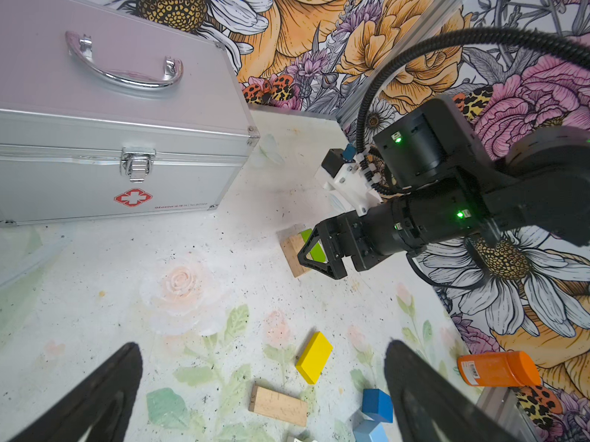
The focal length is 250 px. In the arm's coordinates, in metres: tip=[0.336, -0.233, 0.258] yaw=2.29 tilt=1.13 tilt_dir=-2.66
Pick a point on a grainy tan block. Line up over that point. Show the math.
Grainy tan block: at (270, 403)
Going straight down, the gripper lands at: (158, 388)
Offset right in the picture ≈ 0.130 m
Offset up in the picture ≈ -0.014 m
Picture right, in the arm's axes = (cos(yaw), sin(yaw)) = (cos(2.29), sin(2.29)) = (-0.659, 0.752)
Picture up, in the arm's axes = (-sin(yaw), cos(yaw)) = (-0.752, -0.659)
Move = offset right × picture right + offset up × picture up = 0.130 × (-0.659, 0.752) + (-0.014) × (-0.752, -0.659) = (-0.075, 0.107) m
Goal = tip + move = (0.336, -0.233) + (-0.075, 0.107) = (0.261, -0.126) m
Length of the move = √((-0.075)² + 0.107²) = 0.131 m
Already lined up (within 0.02 m)? 0.131 ≥ 0.02, so no
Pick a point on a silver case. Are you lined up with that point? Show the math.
Silver case: at (37, 127)
Going straight down, the gripper lands at: (158, 388)
Offset right in the picture ≈ -0.144 m
Offset up in the picture ≈ 0.147 m
Picture right, in the arm's axes = (cos(yaw), sin(yaw)) = (cos(2.29), sin(2.29)) = (-0.659, 0.752)
Picture up, in the arm's axes = (-sin(yaw), cos(yaw)) = (-0.752, -0.659)
Move = offset right × picture right + offset up × picture up = -0.144 × (-0.659, 0.752) + 0.147 × (-0.752, -0.659) = (-0.016, -0.205) m
Goal = tip + move = (0.336, -0.233) + (-0.016, -0.205) = (0.320, -0.438) m
Length of the move = √((-0.016)² + (-0.205)²) = 0.206 m
Lined up (within 0.02 m)? 0.206 ≥ 0.02, so no
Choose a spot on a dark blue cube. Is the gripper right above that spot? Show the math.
Dark blue cube: at (376, 407)
Going straight down, the gripper lands at: (158, 388)
Offset right in the picture ≈ 0.296 m
Offset up in the picture ≈ -0.020 m
Picture right, in the arm's axes = (cos(yaw), sin(yaw)) = (cos(2.29), sin(2.29)) = (-0.659, 0.752)
Picture up, in the arm's axes = (-sin(yaw), cos(yaw)) = (-0.752, -0.659)
Move = offset right × picture right + offset up × picture up = 0.296 × (-0.659, 0.752) + (-0.020) × (-0.752, -0.659) = (-0.180, 0.236) m
Goal = tip + move = (0.336, -0.233) + (-0.180, 0.236) = (0.156, 0.003) m
Length of the move = √((-0.180)² + 0.236²) = 0.297 m
Lined up (within 0.02 m)? 0.297 ≥ 0.02, so no
